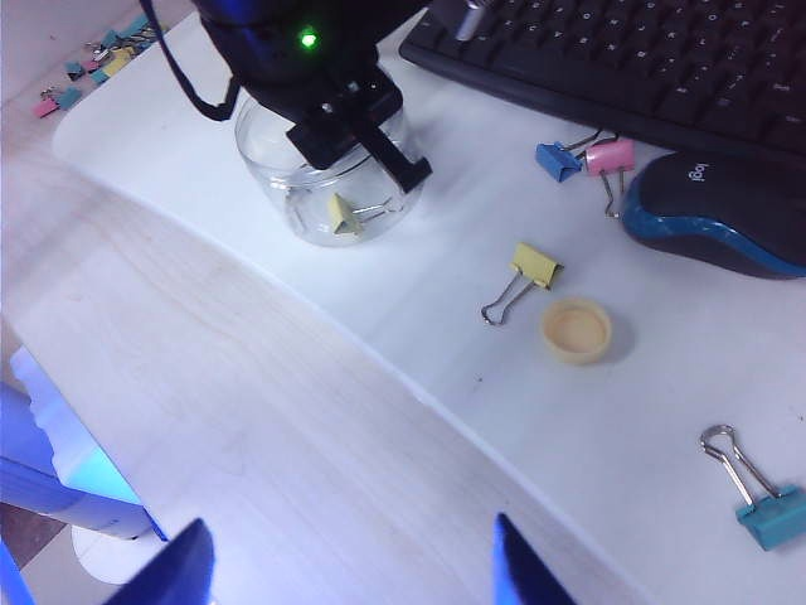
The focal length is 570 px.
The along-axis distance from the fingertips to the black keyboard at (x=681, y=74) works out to 292 mm.
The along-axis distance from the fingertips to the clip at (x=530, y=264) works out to 214 mm.
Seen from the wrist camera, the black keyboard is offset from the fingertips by 159 mm to the right.
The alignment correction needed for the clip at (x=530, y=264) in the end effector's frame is 70 mm to the right and 63 mm down.
